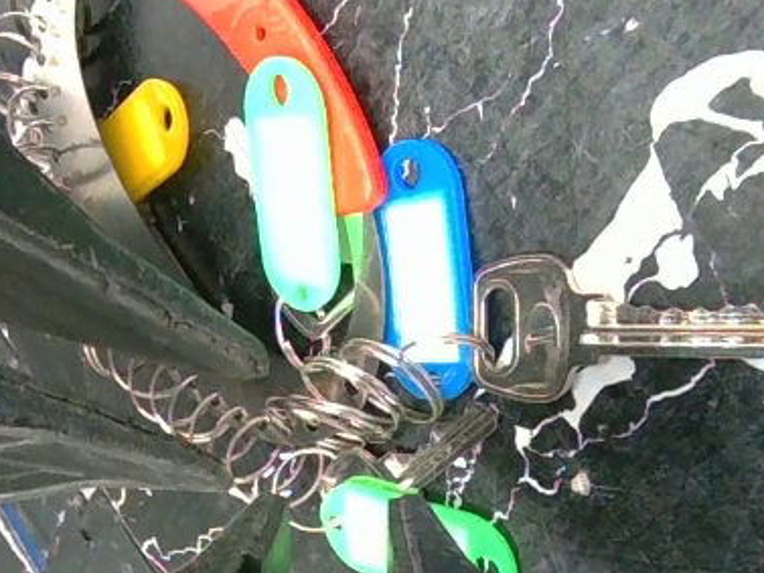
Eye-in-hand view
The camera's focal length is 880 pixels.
> Determine whether the yellow key near (x=146, y=134) must move left or right to become horizontally centred in the image.
right
> To bring the green-tagged key near (x=284, y=96) over to the silver key near (x=576, y=326), does the robot need to move it down or up in the image?
down
> In the picture, would the yellow key near (x=146, y=134) be moved right or left to get to the green-tagged key near (x=284, y=96)?
right
> If the yellow key near (x=146, y=134) stays put, which way does the silver key near (x=576, y=326) go to reach it, right or left?
left
